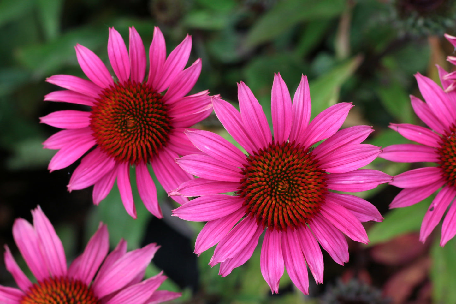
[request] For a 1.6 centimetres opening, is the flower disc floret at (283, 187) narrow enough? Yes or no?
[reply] No
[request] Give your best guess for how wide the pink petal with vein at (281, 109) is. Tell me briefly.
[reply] The pink petal with vein at (281, 109): about 0.8 centimetres.
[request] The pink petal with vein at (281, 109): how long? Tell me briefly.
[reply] Probably 2.7 centimetres.
